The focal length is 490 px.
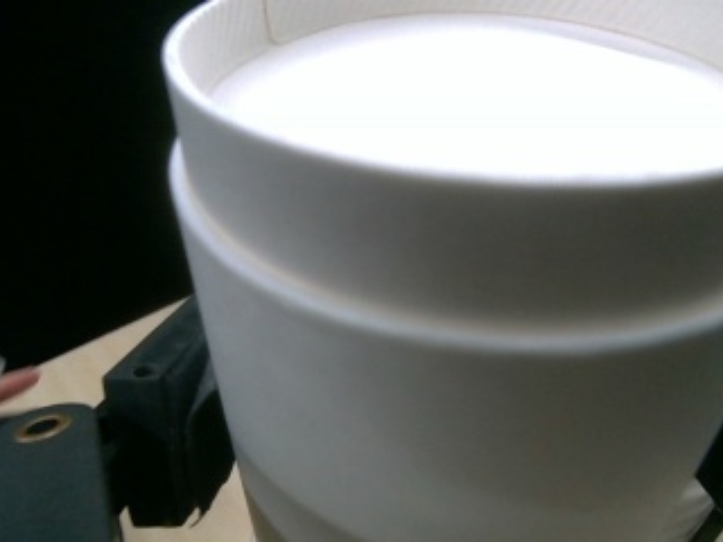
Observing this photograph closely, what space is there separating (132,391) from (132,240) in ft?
2.138

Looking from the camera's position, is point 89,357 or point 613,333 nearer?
point 613,333

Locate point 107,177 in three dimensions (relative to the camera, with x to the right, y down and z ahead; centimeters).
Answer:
(-31.2, -11.6, 62.8)

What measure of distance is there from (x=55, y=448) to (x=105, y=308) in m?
0.681

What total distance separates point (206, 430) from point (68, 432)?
0.017 meters

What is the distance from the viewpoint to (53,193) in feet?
1.981

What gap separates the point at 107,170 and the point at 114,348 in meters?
0.241

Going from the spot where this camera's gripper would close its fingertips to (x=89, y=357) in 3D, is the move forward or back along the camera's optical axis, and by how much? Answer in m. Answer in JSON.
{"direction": "forward", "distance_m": 0.391}

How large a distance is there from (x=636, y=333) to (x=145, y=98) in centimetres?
67.6

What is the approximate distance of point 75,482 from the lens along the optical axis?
57 mm

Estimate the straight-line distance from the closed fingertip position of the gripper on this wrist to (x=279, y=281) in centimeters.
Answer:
6.8

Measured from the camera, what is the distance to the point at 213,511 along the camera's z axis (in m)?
0.348

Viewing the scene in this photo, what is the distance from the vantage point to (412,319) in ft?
0.148

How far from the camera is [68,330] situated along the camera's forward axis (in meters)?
0.660

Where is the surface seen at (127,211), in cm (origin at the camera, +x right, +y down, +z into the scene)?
(-29.8, -7.7, 65.0)

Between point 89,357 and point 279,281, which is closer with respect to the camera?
point 279,281

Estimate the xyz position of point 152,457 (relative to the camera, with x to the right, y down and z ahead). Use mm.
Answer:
(-29, 26, 71)

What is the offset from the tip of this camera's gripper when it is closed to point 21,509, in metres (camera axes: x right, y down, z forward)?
(-0.053, 0.019, -0.056)

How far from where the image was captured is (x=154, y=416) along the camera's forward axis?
70 mm

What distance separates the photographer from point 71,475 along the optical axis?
5.9cm

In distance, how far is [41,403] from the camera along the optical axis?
0.455 meters

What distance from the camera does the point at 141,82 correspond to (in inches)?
23.88
